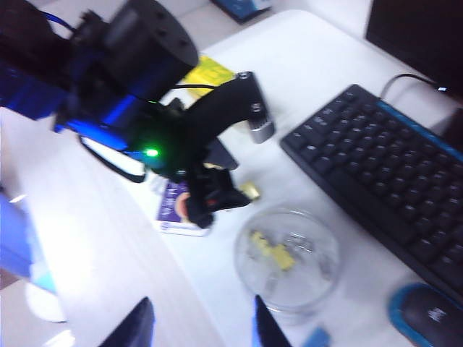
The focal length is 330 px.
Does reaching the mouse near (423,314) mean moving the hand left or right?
right
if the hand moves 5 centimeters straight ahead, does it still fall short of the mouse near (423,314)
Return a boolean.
true
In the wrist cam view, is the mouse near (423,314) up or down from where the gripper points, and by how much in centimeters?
down 17.2
